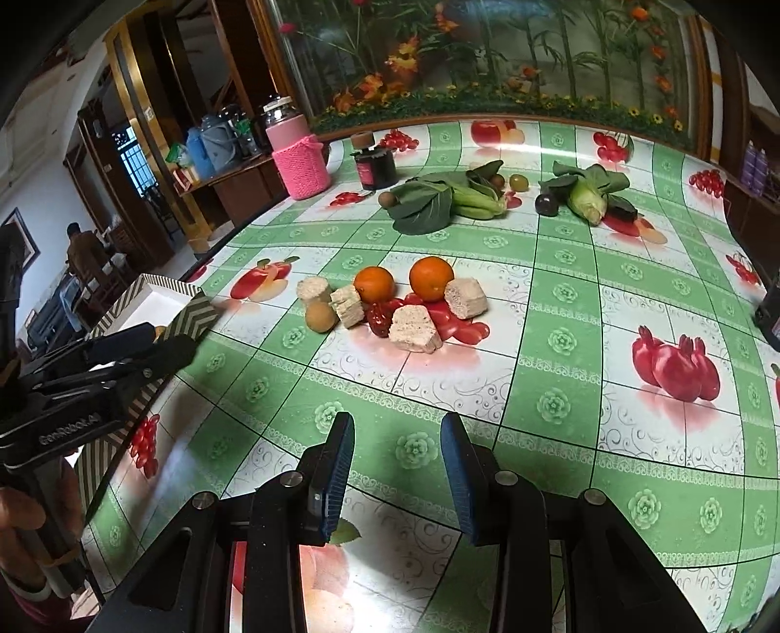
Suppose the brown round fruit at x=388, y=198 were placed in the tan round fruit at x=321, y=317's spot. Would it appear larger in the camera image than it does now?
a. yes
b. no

a

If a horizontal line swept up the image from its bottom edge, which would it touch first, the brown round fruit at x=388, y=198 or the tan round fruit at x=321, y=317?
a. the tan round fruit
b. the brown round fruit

a

